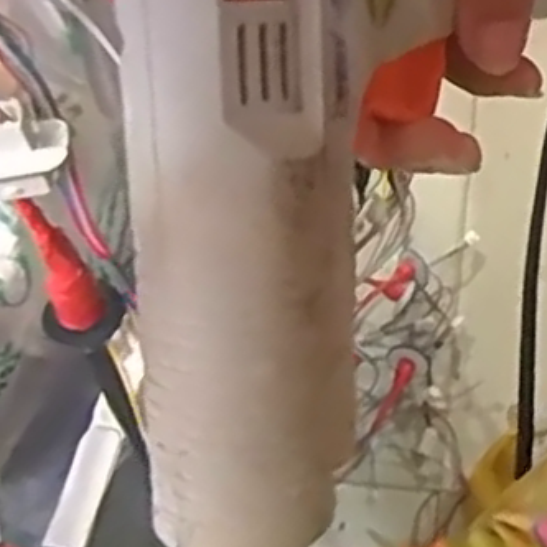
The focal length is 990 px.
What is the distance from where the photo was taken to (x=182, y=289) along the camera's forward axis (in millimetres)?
196

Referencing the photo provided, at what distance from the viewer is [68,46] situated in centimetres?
52.8

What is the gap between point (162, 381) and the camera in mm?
208

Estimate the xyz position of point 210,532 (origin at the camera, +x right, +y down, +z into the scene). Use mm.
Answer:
(-13, 54, 212)

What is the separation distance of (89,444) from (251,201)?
359mm

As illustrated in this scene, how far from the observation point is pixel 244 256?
192 millimetres

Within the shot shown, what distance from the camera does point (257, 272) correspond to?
194 mm

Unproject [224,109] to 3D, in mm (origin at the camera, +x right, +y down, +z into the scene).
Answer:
(-9, -30, 183)

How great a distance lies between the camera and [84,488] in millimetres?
509

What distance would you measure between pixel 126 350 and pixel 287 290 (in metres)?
0.26

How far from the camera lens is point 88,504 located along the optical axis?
50.4 cm

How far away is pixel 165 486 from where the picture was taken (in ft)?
0.69

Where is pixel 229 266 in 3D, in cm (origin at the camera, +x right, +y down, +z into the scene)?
(-0.8, -0.2, 19.3)

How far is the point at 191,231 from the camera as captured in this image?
0.19 metres
